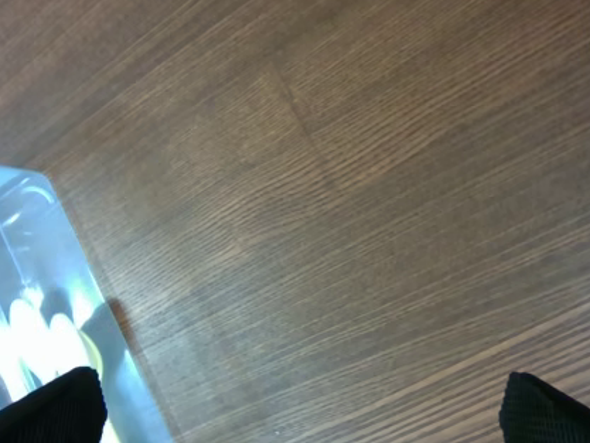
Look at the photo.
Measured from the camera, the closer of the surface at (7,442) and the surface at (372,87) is the surface at (7,442).
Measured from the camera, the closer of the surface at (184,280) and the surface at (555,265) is the surface at (555,265).
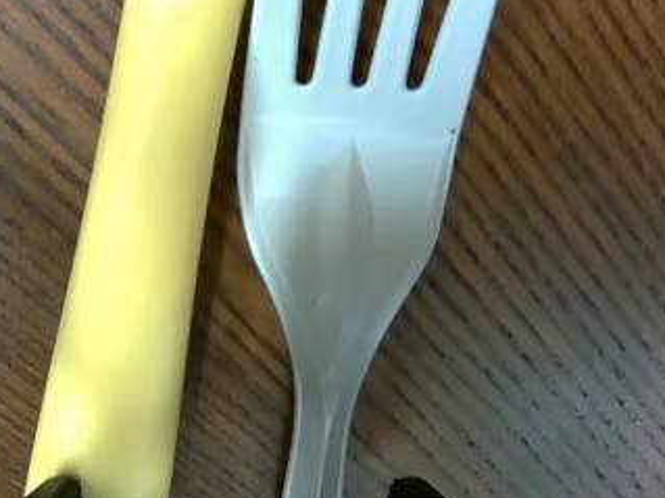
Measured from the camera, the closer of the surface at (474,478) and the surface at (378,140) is the surface at (378,140).
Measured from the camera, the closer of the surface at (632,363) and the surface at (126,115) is the surface at (126,115).
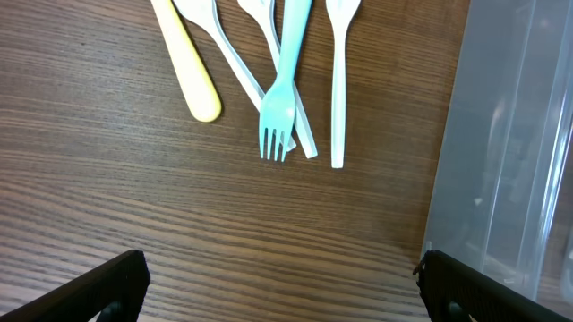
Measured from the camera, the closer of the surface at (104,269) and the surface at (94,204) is the surface at (104,269).
